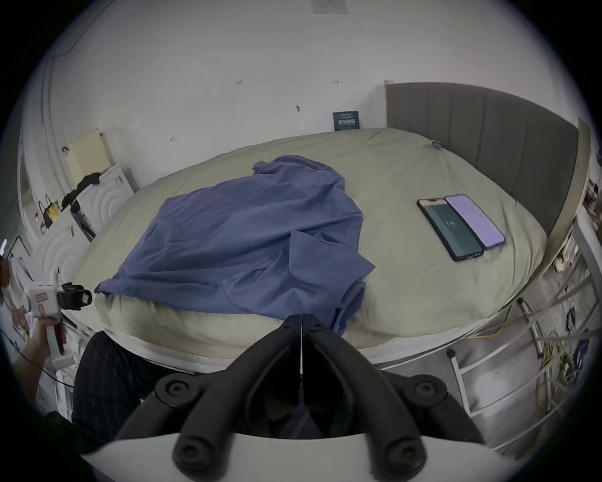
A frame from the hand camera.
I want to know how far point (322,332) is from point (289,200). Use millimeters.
Around 286mm, point to point.
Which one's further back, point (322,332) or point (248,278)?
Point (248,278) is the more distant one.
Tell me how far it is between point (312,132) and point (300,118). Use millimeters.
It comes to 126mm.
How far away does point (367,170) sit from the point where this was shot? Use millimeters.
It's 447mm away.
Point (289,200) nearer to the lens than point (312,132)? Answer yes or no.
Yes
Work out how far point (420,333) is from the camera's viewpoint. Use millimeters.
The depth is 178mm.
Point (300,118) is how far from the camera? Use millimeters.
The camera is 1003mm from point (300,118).
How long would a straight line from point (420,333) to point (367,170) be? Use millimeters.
Somewhere around 416mm.
